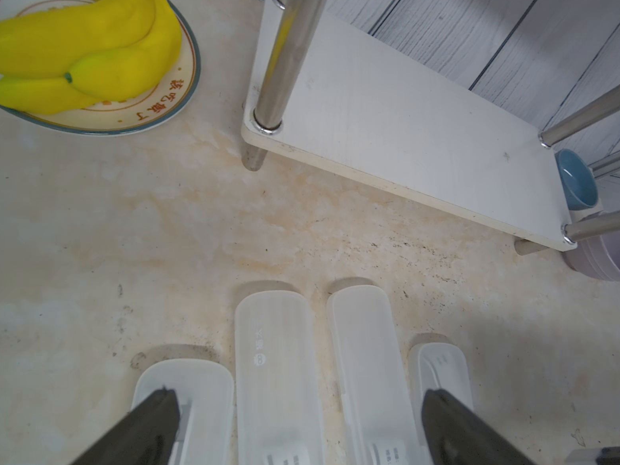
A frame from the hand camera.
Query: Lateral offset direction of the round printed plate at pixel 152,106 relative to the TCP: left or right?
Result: Left, I think.
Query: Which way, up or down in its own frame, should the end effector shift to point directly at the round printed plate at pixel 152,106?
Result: Shift up.
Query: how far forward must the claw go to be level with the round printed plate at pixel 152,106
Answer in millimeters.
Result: 231 mm along the approach axis.
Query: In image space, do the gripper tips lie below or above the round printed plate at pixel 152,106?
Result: In the picture, the gripper tips are below the round printed plate at pixel 152,106.
